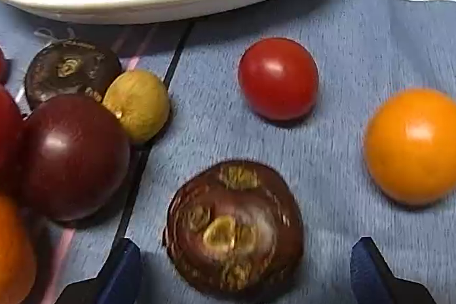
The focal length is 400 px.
In the picture, would the dark purple fruit at 75,147 be moved right or left to get to the orange at 417,137?
A: right
B: left
Answer:
A
Taking the dark purple fruit at 75,147 as the fixed target, in which direction, right or left, must the red tomato at 276,70 travel within the frame?
A: right
B: left
Answer:
B
Which is it in the photo: is the red tomato at 276,70 up or down from the orange at 417,137?
A: up
B: down
Answer:
A
Does the width of the red tomato at 276,70 exceed 7 centimeters?
A: No
B: Yes
Answer:
A
In the image, should the dark purple fruit at 75,147 move up or down to reach the red tomato at 276,70?
A: down
B: up
Answer:
B
